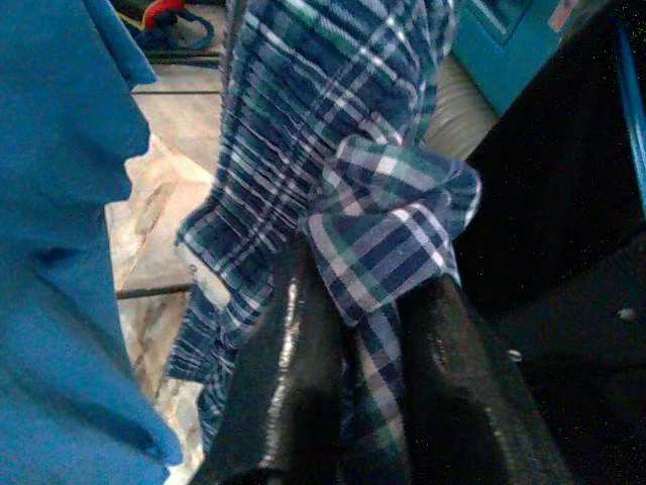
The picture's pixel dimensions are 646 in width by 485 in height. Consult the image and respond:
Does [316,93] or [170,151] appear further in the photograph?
[170,151]

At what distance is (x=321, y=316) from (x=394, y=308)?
1.2 centimetres

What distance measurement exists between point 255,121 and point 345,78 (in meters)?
0.028

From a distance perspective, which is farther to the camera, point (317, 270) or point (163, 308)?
point (163, 308)

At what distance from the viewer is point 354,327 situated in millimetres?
66

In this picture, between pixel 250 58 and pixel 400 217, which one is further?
pixel 250 58

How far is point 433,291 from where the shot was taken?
0.212 ft

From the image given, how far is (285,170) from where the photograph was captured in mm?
107

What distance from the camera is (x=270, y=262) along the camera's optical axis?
0.372 ft

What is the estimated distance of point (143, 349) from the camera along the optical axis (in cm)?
80.4

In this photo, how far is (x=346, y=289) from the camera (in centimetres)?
6.6

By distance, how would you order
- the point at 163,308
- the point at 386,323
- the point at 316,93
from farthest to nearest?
1. the point at 163,308
2. the point at 316,93
3. the point at 386,323

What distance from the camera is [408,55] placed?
87 mm

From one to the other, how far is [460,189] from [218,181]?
70 mm

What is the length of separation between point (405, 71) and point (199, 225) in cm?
7.1

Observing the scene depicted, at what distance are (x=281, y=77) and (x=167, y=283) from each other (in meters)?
0.857

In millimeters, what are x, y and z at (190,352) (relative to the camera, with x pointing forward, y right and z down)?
(145, -47, 42)

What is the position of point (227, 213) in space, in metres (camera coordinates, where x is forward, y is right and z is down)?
(0.119, -0.028, -0.006)

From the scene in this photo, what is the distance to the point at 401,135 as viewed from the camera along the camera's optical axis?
0.295 feet

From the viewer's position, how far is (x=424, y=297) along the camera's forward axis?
0.064 metres

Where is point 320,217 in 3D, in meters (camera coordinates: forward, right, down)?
(0.073, 0.000, -0.003)

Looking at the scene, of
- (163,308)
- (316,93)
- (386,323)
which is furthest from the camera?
(163,308)

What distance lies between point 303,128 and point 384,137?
0.069ft
